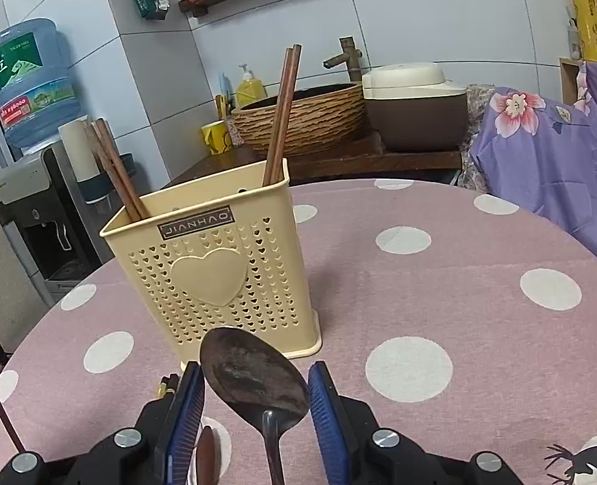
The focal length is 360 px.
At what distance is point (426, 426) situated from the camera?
0.685 feet

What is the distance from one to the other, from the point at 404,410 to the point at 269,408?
165mm

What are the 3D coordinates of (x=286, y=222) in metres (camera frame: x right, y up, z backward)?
(-0.008, 0.013, -0.235)

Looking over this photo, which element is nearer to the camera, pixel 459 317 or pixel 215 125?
pixel 459 317

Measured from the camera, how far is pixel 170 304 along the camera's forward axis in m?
0.262

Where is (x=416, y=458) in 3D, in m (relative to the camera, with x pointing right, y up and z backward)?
(0.028, -0.047, -0.065)

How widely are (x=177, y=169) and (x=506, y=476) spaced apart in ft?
3.612

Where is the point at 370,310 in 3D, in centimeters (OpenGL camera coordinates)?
(7.0, -6.4, -32.9)

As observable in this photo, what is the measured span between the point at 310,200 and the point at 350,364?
0.368 meters

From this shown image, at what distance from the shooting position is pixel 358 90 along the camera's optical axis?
32.58 inches

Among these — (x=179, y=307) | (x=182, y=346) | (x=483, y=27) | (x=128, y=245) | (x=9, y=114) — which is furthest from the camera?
(x=483, y=27)

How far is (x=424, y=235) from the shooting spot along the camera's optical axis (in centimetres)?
42.7

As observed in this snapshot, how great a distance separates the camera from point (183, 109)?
106.6 centimetres

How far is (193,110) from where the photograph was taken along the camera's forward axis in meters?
1.113

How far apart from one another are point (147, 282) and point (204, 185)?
0.092m

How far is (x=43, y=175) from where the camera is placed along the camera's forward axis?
28.91 inches

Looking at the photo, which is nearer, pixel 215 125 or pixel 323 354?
pixel 323 354

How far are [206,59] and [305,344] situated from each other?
1211 millimetres

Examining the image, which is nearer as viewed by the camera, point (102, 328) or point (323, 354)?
point (323, 354)

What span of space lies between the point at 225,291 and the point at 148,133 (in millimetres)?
853

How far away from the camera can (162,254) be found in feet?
0.779

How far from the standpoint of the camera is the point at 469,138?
71.0 centimetres

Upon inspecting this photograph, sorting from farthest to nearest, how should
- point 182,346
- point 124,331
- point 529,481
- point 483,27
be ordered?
point 483,27 → point 124,331 → point 182,346 → point 529,481
